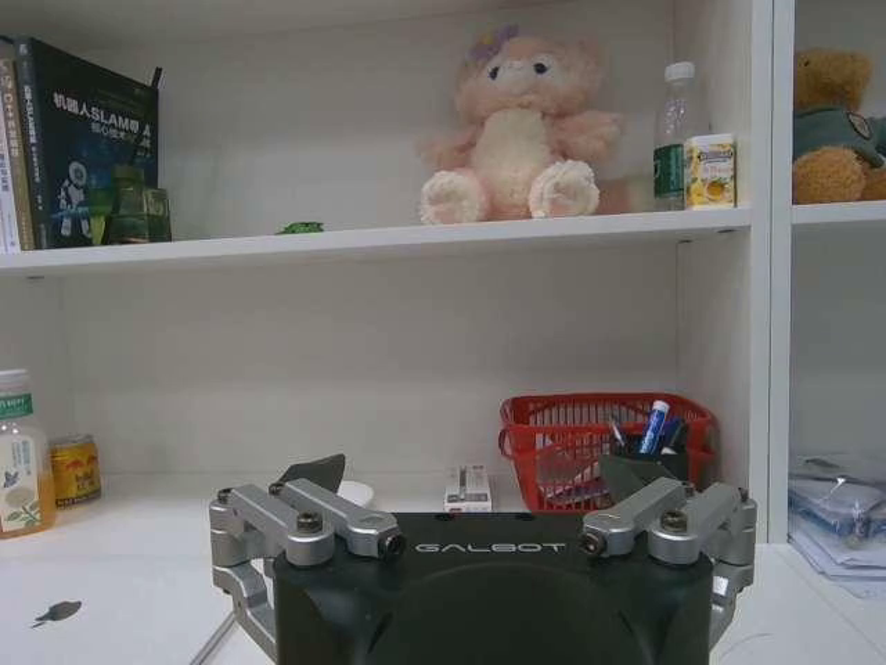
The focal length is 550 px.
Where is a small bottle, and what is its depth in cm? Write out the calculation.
Position in the image: (25, 471)
Edges: (27, 374), (27, 534)
Apparent size = 534 - 374 = 160 px
Physical size ~ 19.8 cm
Distance = focal length * physical size / apparent size = 550 * 19.8 / 160 = 68.1 cm
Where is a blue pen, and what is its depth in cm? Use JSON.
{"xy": [659, 408], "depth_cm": 59.3}
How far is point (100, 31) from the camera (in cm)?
77.5
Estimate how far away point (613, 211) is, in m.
0.709
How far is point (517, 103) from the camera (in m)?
0.666
